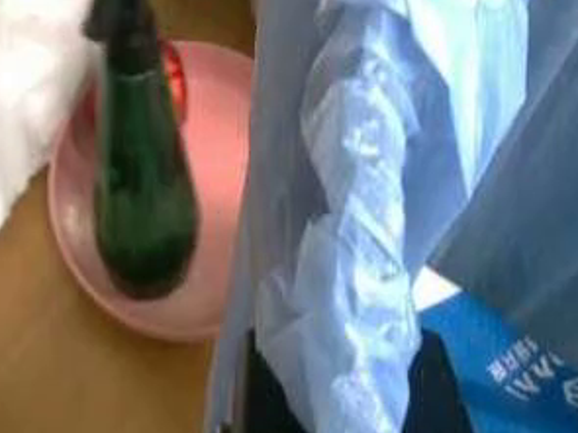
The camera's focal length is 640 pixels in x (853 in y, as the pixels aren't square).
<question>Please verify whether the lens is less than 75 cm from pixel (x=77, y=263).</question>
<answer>Yes.</answer>
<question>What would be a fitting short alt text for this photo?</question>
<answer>Green bottle beside crumpled blue plastic</answer>
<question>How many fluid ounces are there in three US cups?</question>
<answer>Three US cups hold 24 US fluid ounces.</answer>
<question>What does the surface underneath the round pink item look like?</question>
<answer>It is a plain tan-brown surface.</answer>
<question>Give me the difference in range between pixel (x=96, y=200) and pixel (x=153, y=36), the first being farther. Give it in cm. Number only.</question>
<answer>7.6</answer>
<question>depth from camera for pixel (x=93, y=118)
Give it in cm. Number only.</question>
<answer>53.5</answer>
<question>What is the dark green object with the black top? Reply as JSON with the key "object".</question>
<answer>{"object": "bottle"}</answer>
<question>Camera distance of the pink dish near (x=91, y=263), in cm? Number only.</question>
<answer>47.5</answer>
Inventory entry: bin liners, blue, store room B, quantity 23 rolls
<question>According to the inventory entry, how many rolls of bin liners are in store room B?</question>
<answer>There are 23 rolls of bin liners in store room B.</answer>
